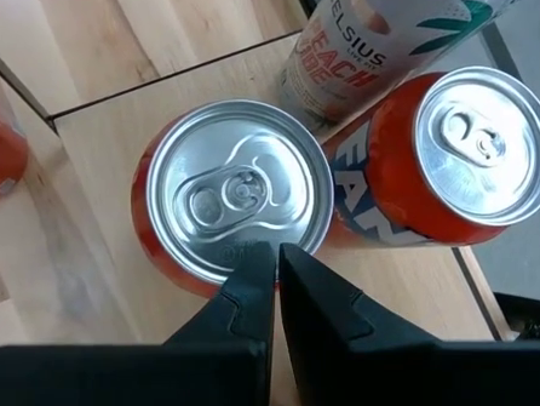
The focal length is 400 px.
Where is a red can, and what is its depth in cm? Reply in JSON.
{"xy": [443, 161], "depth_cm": 12.6}
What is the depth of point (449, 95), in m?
0.131
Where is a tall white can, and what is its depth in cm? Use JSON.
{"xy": [386, 24], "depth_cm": 13.5}
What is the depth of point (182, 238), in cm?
10.8
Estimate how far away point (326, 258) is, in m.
0.240
